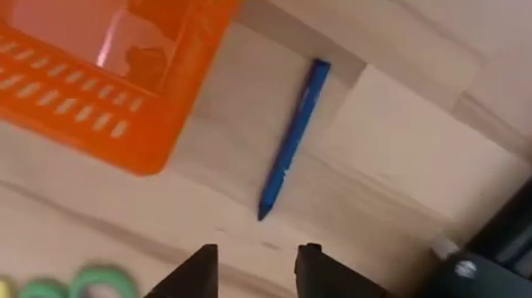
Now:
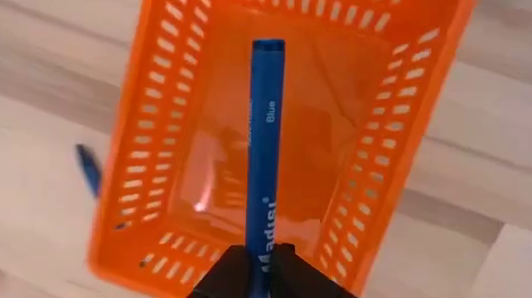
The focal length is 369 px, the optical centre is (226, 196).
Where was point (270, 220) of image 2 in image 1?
moved
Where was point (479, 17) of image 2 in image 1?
out of view
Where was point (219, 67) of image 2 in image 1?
out of view
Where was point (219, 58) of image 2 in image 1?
out of view
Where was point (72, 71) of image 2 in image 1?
out of view
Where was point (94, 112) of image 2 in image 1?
out of view
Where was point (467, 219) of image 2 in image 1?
[334, 54]
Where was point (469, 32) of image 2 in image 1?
out of view
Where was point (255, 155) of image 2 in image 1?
moved
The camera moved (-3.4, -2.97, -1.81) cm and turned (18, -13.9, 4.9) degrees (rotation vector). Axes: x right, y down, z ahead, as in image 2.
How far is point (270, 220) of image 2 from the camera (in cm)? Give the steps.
In image 1: it moved, so can't triangulate
Estimated depth ~ 9.3 cm
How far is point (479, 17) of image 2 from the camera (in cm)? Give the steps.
In image 1: out of view, so can't triangulate
Estimated depth ~ 16.9 cm
